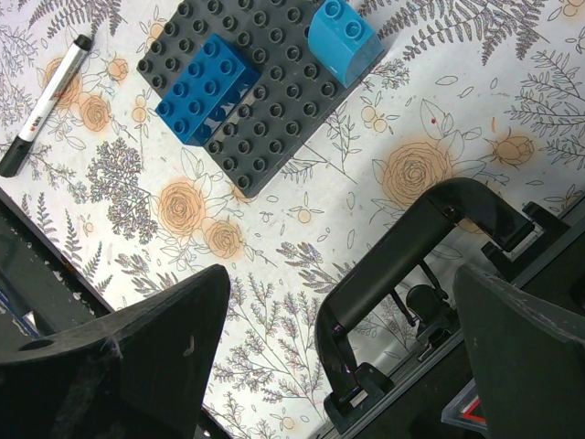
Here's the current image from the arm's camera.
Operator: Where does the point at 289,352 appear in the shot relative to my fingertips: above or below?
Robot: Below.
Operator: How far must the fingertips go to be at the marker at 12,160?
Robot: 330 mm.
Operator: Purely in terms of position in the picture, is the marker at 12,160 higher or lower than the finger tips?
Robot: Higher.
